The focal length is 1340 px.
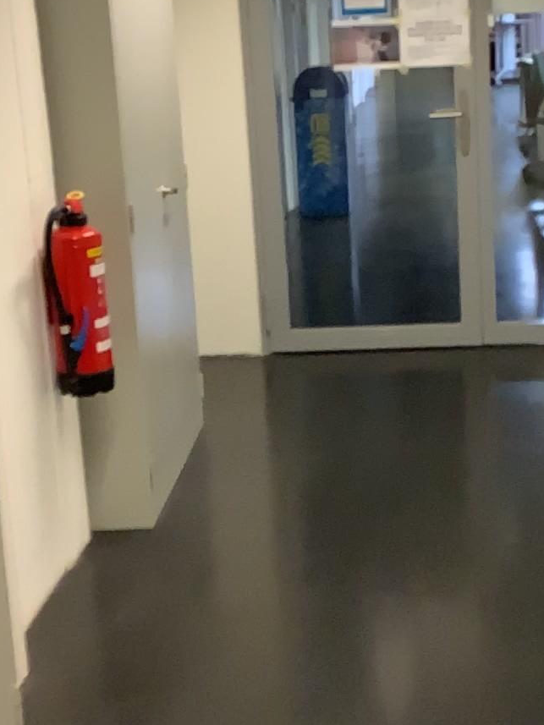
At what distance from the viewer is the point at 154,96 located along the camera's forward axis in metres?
4.01

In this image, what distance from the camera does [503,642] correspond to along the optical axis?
10.7ft

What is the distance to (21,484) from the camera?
352cm

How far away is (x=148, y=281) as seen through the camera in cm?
403

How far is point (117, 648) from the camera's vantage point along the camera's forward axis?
340cm

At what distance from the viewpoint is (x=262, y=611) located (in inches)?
140
